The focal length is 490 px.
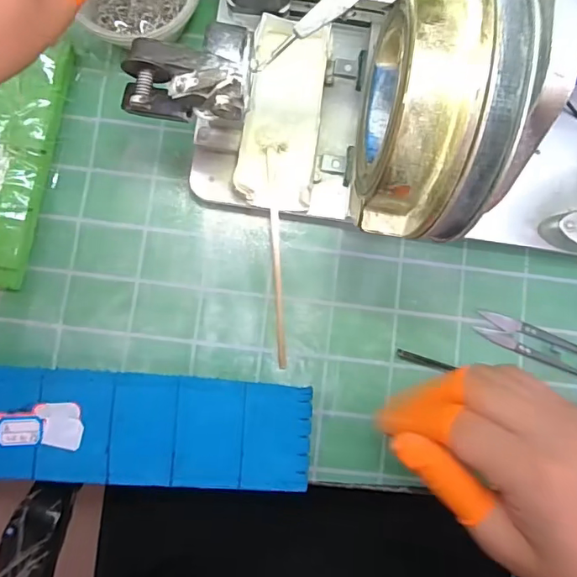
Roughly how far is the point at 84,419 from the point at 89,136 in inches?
7.72

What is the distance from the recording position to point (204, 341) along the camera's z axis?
353mm

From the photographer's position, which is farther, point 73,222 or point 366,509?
point 366,509

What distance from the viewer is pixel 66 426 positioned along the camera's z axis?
321 millimetres

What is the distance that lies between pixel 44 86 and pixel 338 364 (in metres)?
0.290

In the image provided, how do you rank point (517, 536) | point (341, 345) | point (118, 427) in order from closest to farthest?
point (517, 536) < point (118, 427) < point (341, 345)

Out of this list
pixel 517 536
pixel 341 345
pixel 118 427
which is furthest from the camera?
pixel 341 345

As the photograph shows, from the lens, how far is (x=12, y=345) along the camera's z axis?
1.117 feet

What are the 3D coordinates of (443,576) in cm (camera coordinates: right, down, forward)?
(10.3, 19.0, 35.5)

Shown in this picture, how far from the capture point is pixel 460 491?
0.835 feet

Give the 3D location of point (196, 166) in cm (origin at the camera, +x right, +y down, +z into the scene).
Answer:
(-6.5, -8.6, 33.0)

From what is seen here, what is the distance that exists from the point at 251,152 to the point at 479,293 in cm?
19.8

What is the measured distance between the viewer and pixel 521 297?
0.370 m

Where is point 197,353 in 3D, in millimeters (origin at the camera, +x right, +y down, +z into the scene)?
(-65, 43, 353)

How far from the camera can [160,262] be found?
0.351m

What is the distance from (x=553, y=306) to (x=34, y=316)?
37.7cm

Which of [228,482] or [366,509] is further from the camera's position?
[366,509]

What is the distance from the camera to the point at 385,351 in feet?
1.191

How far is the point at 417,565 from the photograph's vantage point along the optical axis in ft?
1.191

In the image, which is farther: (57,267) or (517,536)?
(57,267)

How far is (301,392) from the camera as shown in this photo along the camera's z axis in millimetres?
340

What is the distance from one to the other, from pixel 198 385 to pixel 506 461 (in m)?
0.187

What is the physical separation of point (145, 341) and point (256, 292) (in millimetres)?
85
